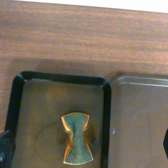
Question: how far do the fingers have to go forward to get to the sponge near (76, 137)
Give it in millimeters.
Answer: 138 millimeters forward.

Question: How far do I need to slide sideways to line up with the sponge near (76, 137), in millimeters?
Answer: That's 26 millimeters left.

